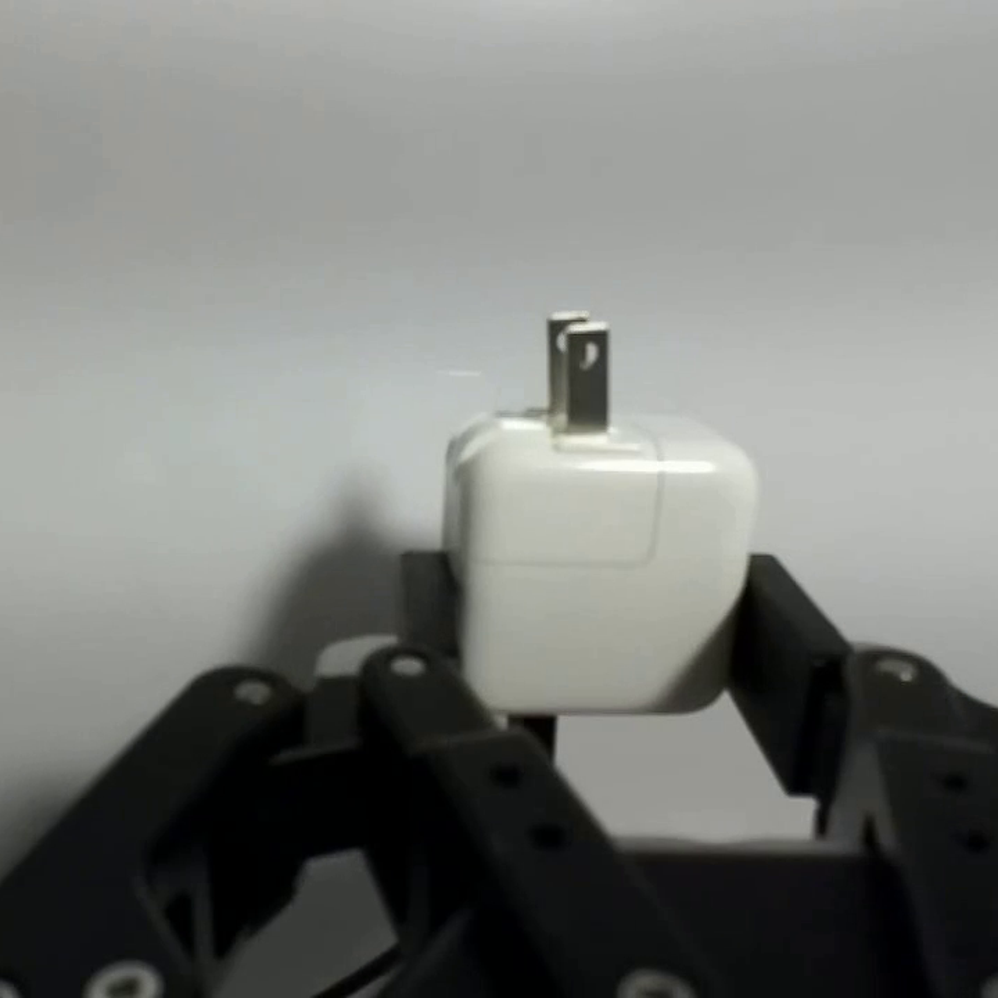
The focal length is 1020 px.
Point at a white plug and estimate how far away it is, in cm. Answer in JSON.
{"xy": [600, 508], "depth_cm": 14.6}
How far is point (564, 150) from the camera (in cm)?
23.5
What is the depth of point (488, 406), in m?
0.241
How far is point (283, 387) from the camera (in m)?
0.233
